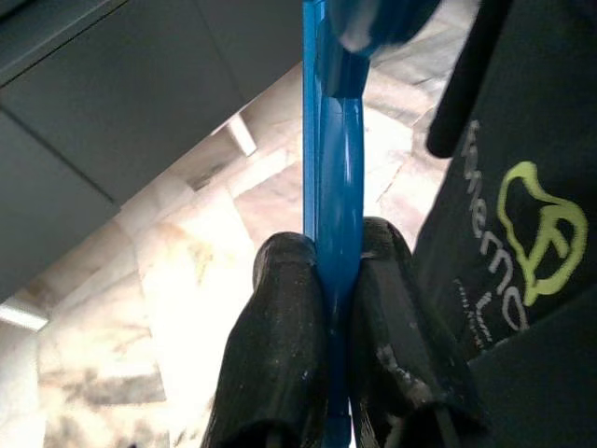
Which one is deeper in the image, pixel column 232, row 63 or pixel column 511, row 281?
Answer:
pixel column 232, row 63
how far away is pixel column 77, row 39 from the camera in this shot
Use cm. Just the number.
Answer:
63.0
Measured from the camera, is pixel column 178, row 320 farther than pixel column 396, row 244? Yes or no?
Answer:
Yes
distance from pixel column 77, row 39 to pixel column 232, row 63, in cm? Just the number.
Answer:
31.9
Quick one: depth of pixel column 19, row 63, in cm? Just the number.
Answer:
60.4
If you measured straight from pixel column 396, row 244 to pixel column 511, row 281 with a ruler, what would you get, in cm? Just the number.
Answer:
19.8
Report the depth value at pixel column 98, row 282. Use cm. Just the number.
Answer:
106.6
